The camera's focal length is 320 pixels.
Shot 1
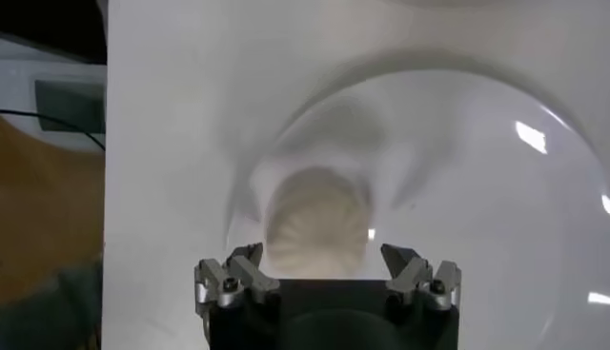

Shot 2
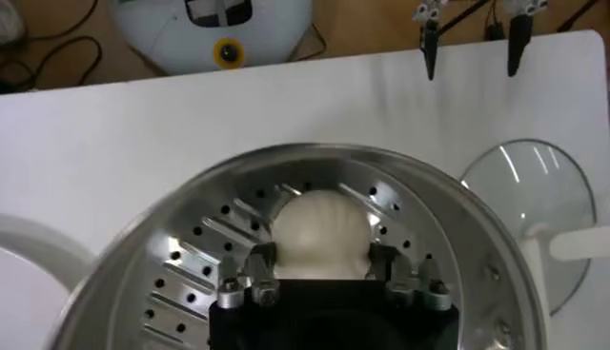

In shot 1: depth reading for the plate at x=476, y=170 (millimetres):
252
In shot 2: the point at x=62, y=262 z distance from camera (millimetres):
330
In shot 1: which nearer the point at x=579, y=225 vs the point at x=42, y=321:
point at x=579, y=225
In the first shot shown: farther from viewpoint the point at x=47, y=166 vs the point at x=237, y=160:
point at x=47, y=166
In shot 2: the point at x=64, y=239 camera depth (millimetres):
335
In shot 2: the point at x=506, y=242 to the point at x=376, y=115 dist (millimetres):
246
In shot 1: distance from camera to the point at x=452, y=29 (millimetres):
250
